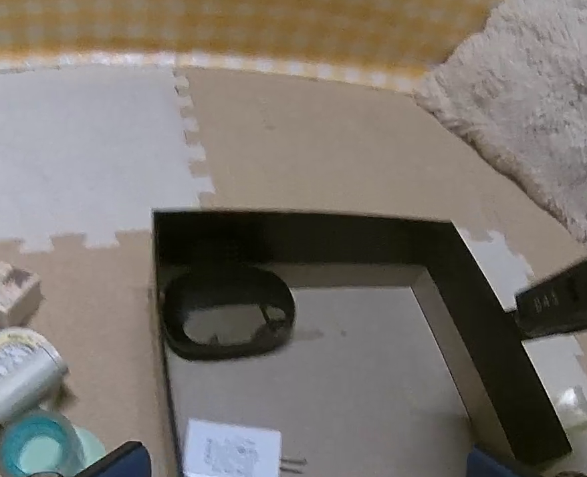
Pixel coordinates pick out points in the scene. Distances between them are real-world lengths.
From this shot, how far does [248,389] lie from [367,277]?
0.121m

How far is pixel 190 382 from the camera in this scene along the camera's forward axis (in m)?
0.267

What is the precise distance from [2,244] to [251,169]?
21.8 cm

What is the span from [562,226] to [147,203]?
0.453 metres

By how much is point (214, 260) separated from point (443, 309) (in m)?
0.157

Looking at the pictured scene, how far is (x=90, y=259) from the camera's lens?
0.318 m

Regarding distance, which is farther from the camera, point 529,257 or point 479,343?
point 529,257

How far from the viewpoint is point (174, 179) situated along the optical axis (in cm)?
40.0

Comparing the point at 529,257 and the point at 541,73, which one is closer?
the point at 529,257

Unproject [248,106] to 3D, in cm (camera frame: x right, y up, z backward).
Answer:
(-4.8, 14.2, -51.9)

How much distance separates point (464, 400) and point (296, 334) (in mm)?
119

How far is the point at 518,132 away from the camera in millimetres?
534

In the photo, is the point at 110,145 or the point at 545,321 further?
the point at 110,145

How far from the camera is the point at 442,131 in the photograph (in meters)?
0.608

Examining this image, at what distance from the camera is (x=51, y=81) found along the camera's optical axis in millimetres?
480

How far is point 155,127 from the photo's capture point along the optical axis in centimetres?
45.1

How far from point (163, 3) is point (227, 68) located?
12.0cm

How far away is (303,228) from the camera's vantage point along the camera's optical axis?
11.94 inches

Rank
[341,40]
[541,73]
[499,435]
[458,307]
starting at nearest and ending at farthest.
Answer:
1. [499,435]
2. [458,307]
3. [541,73]
4. [341,40]

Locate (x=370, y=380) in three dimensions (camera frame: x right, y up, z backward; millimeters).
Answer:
(48, -87, -298)

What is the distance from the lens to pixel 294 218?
0.295m

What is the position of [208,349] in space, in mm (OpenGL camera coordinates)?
(-49, -62, -275)

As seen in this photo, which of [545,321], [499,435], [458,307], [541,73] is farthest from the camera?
[541,73]
